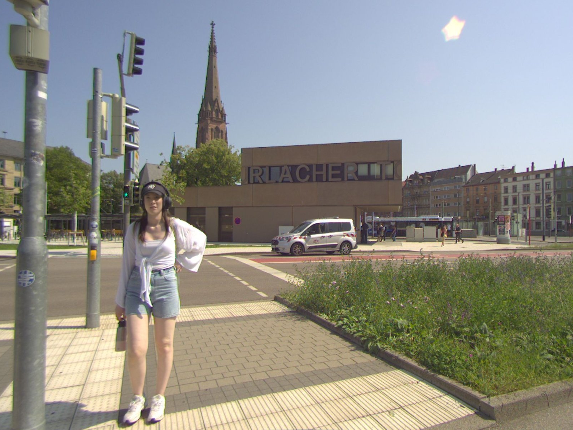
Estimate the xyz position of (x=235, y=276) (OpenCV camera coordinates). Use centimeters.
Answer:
(-134, 156, 945)

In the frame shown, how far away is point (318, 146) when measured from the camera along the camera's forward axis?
90.2 feet

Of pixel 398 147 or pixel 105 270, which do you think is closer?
pixel 105 270

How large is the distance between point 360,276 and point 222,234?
25241mm

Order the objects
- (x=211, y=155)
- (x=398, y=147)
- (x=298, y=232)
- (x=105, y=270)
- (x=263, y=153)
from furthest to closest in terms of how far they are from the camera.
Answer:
(x=211, y=155) → (x=263, y=153) → (x=398, y=147) → (x=298, y=232) → (x=105, y=270)

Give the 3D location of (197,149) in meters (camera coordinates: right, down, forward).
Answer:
(-18.75, -13.24, 76.01)

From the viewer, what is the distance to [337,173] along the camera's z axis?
1075 inches

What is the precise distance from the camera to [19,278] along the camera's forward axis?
29.1ft

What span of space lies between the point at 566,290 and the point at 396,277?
9.36ft

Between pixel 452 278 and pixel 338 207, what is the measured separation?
71.4ft

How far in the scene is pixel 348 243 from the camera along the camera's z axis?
17848mm

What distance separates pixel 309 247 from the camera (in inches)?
667

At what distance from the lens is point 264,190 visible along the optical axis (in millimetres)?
28820

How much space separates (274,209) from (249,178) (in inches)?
128

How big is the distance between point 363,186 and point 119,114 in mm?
22694

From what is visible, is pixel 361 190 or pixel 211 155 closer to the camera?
pixel 361 190

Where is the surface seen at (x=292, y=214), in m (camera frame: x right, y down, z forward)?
(0.50, -0.02, 28.01)

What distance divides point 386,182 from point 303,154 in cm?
680

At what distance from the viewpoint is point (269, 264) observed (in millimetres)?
12155

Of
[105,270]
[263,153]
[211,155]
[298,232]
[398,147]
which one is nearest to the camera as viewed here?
[105,270]

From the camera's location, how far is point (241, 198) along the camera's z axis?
2936 cm

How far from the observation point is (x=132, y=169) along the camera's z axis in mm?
17080

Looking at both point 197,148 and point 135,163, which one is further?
point 197,148
